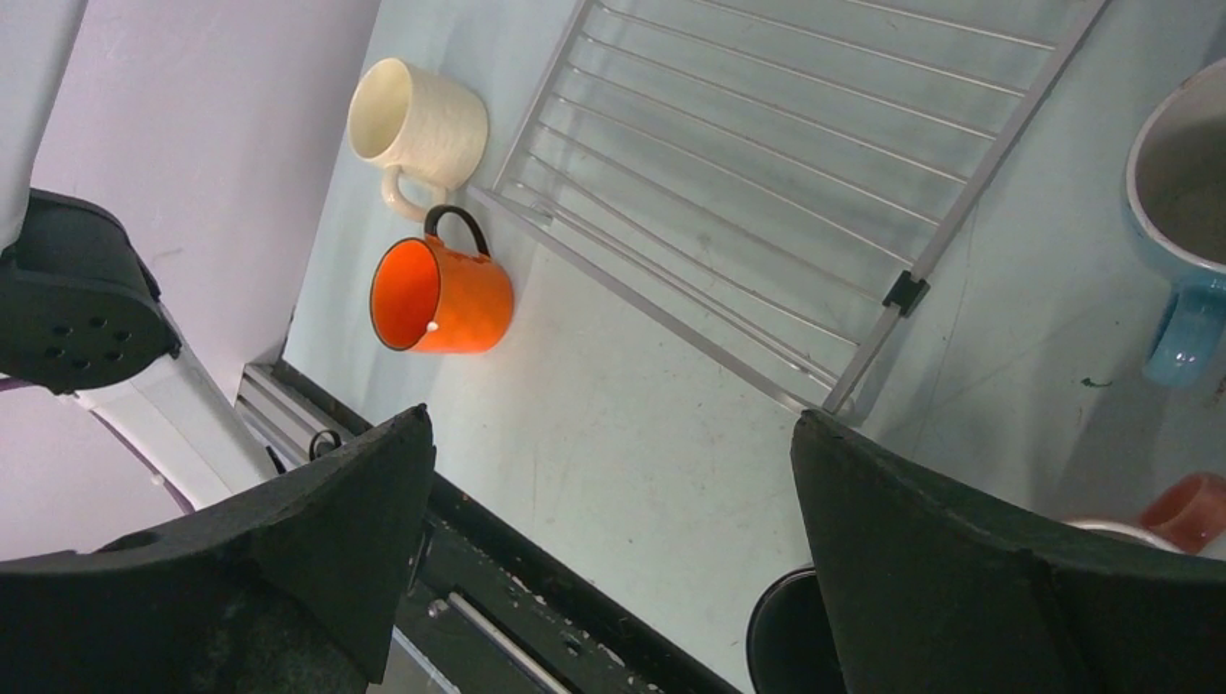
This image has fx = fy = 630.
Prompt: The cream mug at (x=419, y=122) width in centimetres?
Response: Approximately 12.2 cm.

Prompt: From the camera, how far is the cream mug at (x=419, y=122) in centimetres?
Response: Approximately 51.8 cm.

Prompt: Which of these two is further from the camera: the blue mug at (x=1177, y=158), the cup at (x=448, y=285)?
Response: The cup.

